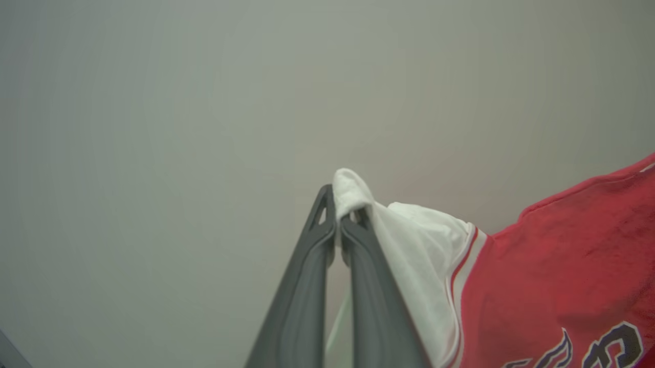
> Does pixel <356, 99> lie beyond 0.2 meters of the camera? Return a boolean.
True
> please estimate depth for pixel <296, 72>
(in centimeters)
Approx. 30.7 centimeters.
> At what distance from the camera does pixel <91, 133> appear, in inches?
Approx. 11.6 inches.
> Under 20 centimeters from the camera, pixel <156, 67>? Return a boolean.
False
